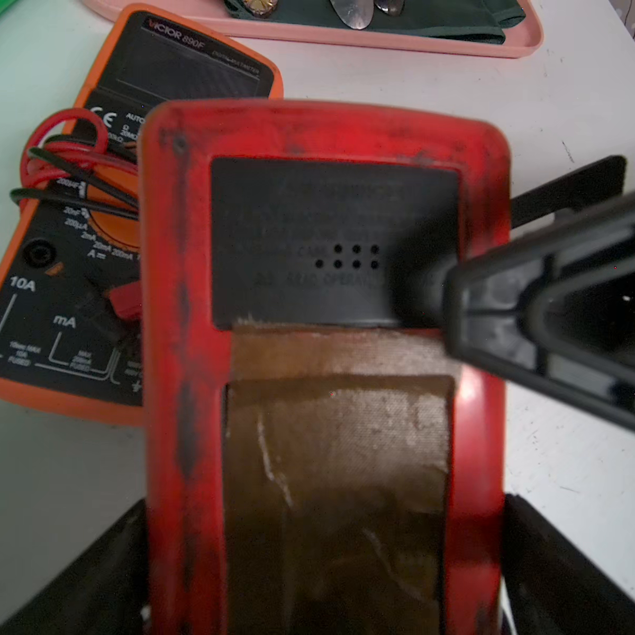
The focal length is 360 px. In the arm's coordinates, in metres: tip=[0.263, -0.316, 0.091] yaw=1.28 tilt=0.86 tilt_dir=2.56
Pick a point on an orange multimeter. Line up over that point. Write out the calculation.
Orange multimeter: at (53, 355)
Going straight down, the gripper lands at: (275, 483)
Error right in the picture ~ -0.086 m
Error up in the picture ~ 0.042 m
Picture right, in the arm's axes = (cos(yaw), sin(yaw)) = (cos(1.28), sin(1.28)) = (0.287, 0.958)
Picture up, in the arm's axes = (-sin(yaw), cos(yaw)) = (-0.958, 0.287)
Move = error right * picture right + error up * picture up = -0.086 * (0.287, 0.958) + 0.042 * (-0.958, 0.287) = (-0.065, -0.070) m
New position = tip + move = (0.263, -0.316) + (-0.065, -0.070) = (0.198, -0.386) m
Length of the move = sqrt((-0.065)**2 + (-0.070)**2) = 0.096 m
Lined up to begin with (within 0.02 m)? 0.096 >= 0.02, so no
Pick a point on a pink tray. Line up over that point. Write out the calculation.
Pink tray: at (342, 36)
Going straight down, the gripper lands at: (275, 483)
Error right in the picture ~ 0.031 m
Error up in the picture ~ 0.272 m
Picture right, in the arm's axes = (cos(yaw), sin(yaw)) = (cos(1.28), sin(1.28)) = (0.287, 0.958)
Picture up, in the arm's axes = (-sin(yaw), cos(yaw)) = (-0.958, 0.287)
Move = error right * picture right + error up * picture up = 0.031 * (0.287, 0.958) + 0.272 * (-0.958, 0.287) = (-0.252, 0.108) m
New position = tip + move = (0.263, -0.316) + (-0.252, 0.108) = (0.011, -0.208) m
Length of the move = sqrt((-0.252)**2 + 0.108**2) = 0.274 m
Lined up to begin with (within 0.02 m)? 0.274 >= 0.02, so no
